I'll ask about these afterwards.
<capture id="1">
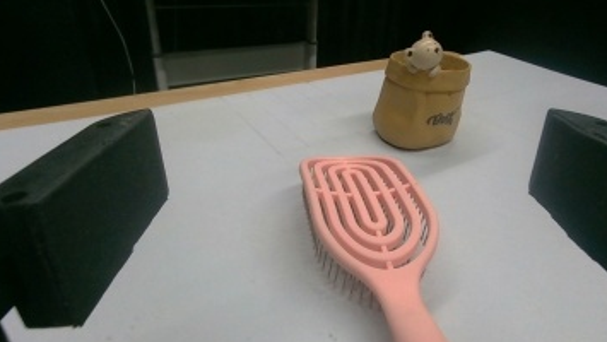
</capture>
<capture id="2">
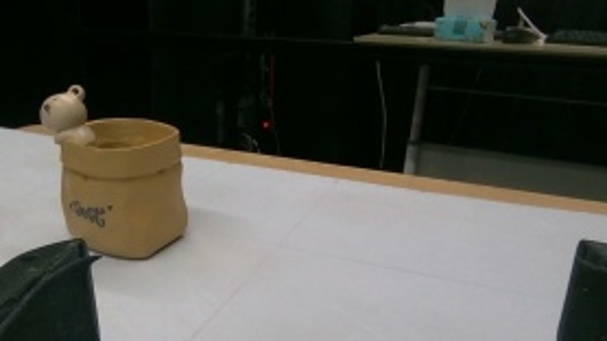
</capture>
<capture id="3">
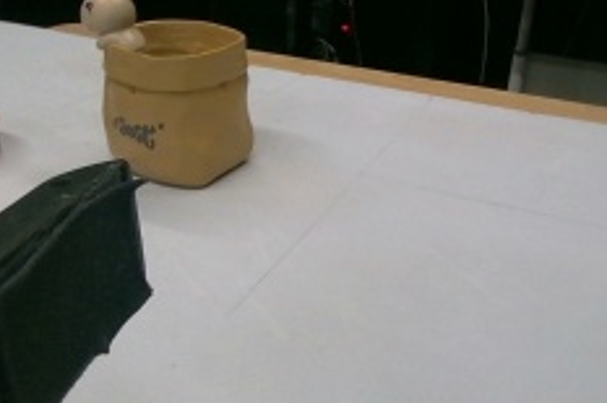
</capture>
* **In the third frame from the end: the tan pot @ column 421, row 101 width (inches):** 3.0
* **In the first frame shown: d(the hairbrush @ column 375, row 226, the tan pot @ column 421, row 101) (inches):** 6.1
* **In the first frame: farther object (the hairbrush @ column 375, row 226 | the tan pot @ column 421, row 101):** tan pot
